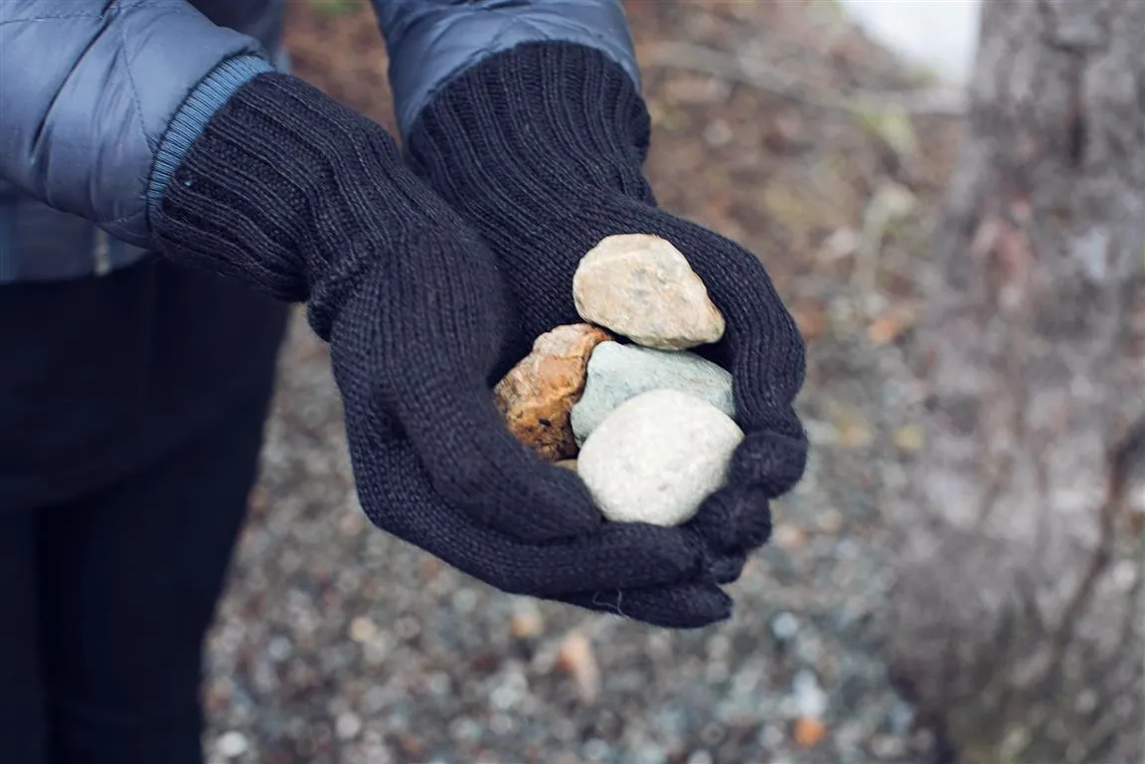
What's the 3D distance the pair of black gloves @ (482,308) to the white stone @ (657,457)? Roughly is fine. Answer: Around 7 cm
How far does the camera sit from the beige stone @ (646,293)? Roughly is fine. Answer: Around 57 cm
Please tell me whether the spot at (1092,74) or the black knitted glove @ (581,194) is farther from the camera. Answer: The spot at (1092,74)
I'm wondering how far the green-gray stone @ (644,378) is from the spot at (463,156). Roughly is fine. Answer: Around 10 cm
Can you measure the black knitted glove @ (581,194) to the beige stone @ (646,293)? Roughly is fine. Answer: Around 4 cm
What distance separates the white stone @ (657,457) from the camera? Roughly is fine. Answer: Around 54 cm
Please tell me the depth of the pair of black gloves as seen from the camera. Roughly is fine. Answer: Around 54 cm
